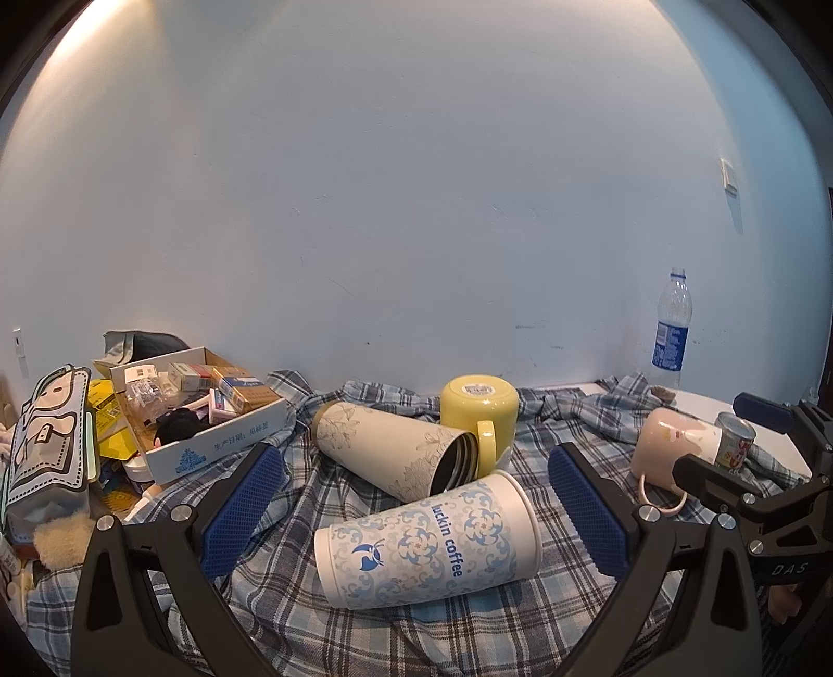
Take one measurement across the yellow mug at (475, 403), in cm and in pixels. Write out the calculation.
Physical span: about 9.6 cm
Edges: (458, 376), (507, 451)
Span in pixels = sqrt((507 - 458)^2 + (451 - 376)^2) = 90 px
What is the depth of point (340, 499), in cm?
28.6
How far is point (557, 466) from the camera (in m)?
0.10
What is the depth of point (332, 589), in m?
0.14
